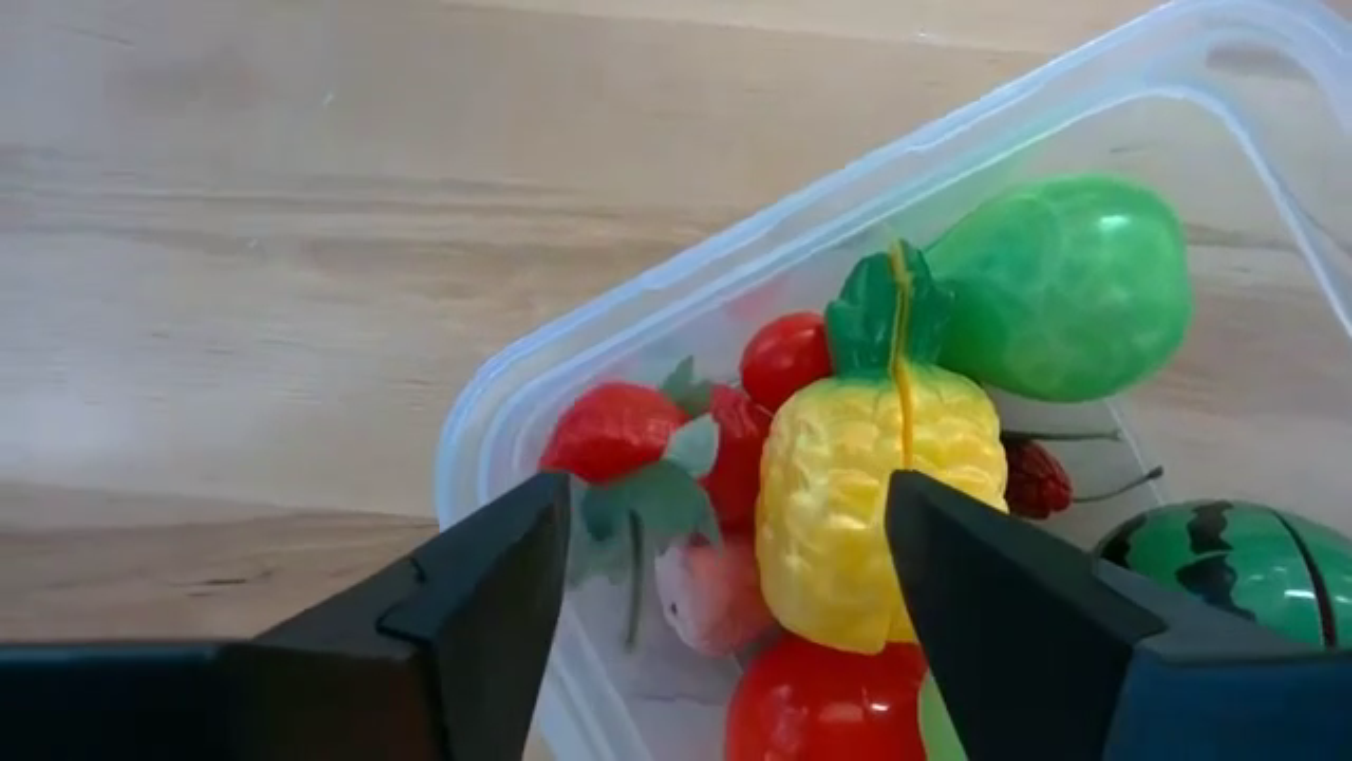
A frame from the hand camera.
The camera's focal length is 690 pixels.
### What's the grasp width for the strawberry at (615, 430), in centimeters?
2.1

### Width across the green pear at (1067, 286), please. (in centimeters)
4.6

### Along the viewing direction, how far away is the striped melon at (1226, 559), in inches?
5.2

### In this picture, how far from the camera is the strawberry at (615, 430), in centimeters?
14.3

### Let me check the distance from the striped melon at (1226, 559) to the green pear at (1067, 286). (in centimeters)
6.2

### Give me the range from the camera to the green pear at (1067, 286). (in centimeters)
13.1

